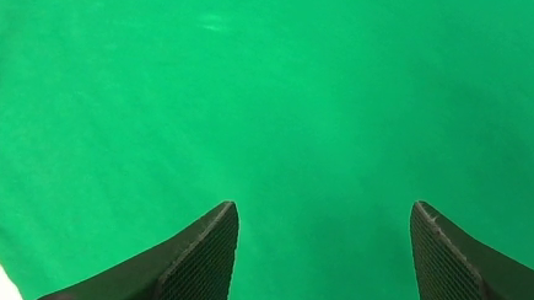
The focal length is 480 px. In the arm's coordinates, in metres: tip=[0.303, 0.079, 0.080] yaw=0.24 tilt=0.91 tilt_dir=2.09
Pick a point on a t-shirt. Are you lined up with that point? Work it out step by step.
T-shirt: at (322, 41)
Spot straight below the gripper: (376, 194)
Error right in the picture ≈ -0.024 m
Error up in the picture ≈ 0.069 m
Picture right, in the arm's axes = (cos(yaw), sin(yaw)) = (cos(0.24), sin(0.24)) = (0.971, 0.238)
Picture up, in the arm's axes = (-sin(yaw), cos(yaw)) = (-0.238, 0.971)
Move = error right × picture right + error up × picture up = -0.024 × (0.971, 0.238) + 0.069 × (-0.238, 0.971) = (-0.040, 0.061) m
New position = tip + move = (0.303, 0.079) + (-0.040, 0.061) = (0.263, 0.140) m
Distance to move = √((-0.040)² + 0.061²) = 0.073 m
Lined up (within 0.02 m)? 0.073 ≥ 0.02, so no
